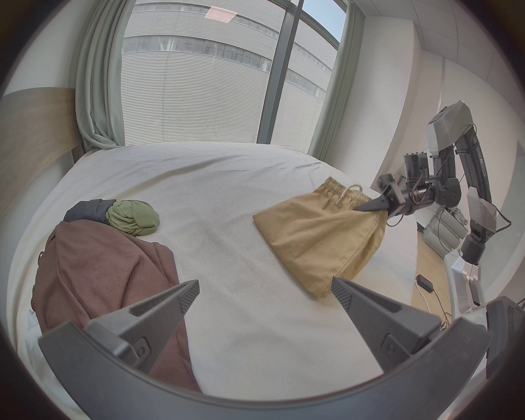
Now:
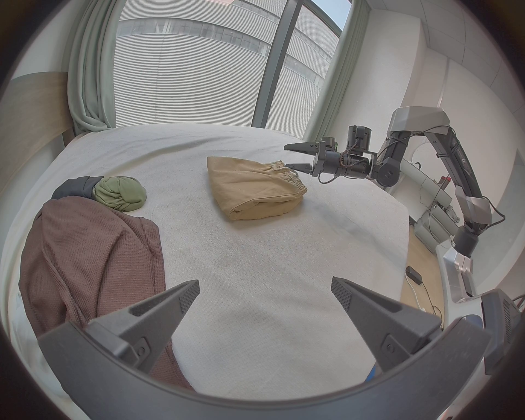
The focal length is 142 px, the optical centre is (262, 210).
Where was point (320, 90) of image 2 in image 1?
[322, 102]
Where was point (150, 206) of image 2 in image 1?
[164, 231]
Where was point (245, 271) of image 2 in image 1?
[259, 295]
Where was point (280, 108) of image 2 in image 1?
[284, 123]
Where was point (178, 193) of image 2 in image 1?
[190, 217]
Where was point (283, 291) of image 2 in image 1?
[295, 313]
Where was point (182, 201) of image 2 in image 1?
[194, 225]
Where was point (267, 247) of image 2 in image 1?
[279, 270]
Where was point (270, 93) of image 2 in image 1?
[274, 108]
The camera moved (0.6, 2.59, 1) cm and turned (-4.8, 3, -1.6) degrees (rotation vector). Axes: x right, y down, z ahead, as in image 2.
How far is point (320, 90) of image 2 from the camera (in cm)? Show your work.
In image 1: (322, 102)
Lens distortion: too large to triangulate
Depth by eye ≈ 136.0 cm
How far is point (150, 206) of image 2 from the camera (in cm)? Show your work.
In image 1: (164, 231)
Lens distortion: too large to triangulate
Depth by eye ≈ 25.4 cm
